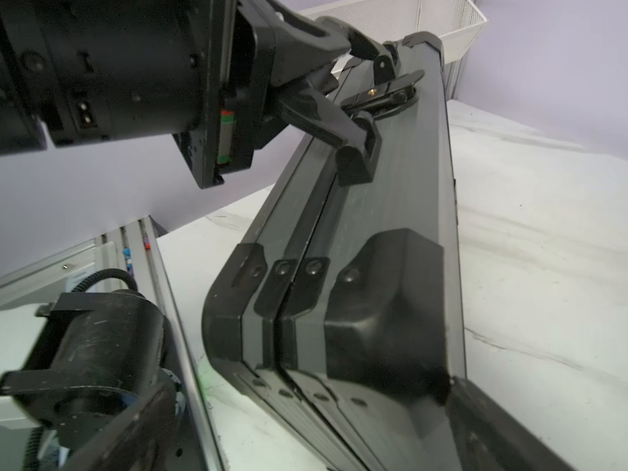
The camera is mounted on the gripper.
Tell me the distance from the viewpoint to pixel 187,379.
Its depth is about 31.2 centimeters.
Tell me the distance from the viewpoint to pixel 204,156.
Its depth is about 14.4 centimeters.
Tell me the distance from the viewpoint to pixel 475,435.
Its depth is about 8.3 centimeters.
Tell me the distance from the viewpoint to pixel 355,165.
Its depth is about 15.3 centimeters.
